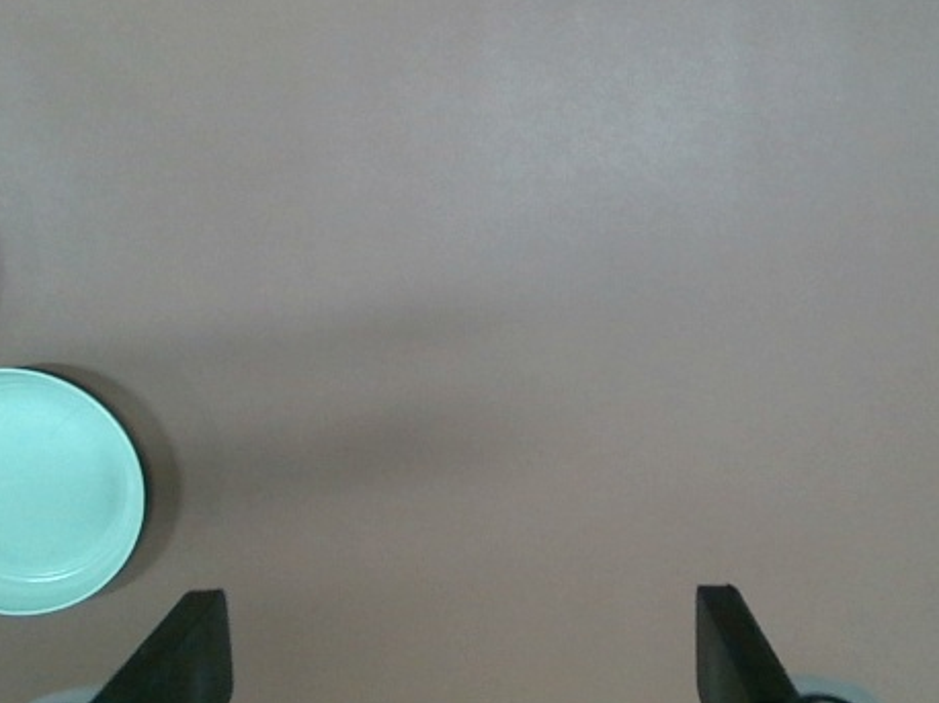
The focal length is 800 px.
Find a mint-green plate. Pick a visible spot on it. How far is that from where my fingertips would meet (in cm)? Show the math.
Where the fingertips would meet: pixel (465, 597), depth: about 16.4 cm
Mint-green plate: pixel (9, 474), depth: about 62.3 cm
Ahead = object depth - fingertip depth = 62.3 - 16.4 = 45.9 cm
Right of the fingertips: about -39.2 cm
Down from the fingertips: about 7.2 cm
Total distance = sqrt(ahead^2 + right^2 + down^2) = sqrt(45.9^2 + (-39.2)^2 + 7.2^2) = 60.8 cm
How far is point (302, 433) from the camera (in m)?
0.632
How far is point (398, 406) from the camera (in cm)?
63.2
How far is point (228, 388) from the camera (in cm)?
62.5
